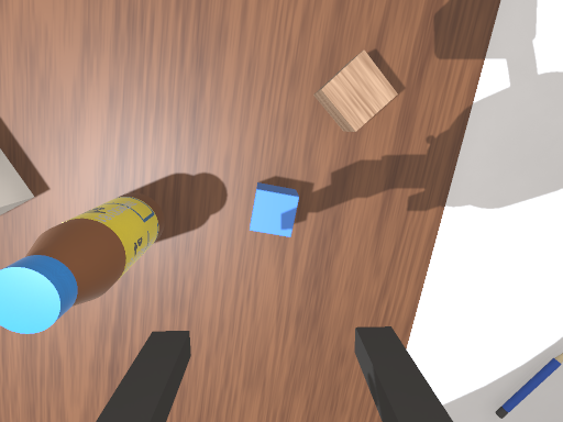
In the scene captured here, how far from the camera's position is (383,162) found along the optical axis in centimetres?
25.7

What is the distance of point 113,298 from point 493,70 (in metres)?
0.340

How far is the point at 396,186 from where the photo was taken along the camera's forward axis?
0.858ft

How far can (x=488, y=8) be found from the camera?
23.5 cm

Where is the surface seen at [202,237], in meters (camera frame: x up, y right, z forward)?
(-0.021, -0.062, 0.264)

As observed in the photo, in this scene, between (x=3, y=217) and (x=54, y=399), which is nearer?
(x=3, y=217)

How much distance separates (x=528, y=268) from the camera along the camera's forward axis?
0.287 meters

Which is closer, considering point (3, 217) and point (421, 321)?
point (3, 217)

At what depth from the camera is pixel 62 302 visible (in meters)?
0.139

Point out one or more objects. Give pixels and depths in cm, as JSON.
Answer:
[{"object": "pen", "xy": [530, 386], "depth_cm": 30.9}, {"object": "cube", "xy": [355, 92], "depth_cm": 21.1}, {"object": "bottle", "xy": [77, 262], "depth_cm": 15.5}, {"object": "block", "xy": [274, 210], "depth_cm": 23.1}]

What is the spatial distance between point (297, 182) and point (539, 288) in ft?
0.760

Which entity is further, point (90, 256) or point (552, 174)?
point (552, 174)

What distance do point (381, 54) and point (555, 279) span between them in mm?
244

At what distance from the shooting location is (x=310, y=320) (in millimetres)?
286

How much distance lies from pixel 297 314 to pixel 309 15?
228 millimetres

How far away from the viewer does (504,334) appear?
0.988 feet

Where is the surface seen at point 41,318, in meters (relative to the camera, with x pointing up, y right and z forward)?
(-0.044, -0.099, 0.139)

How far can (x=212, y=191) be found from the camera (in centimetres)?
25.6
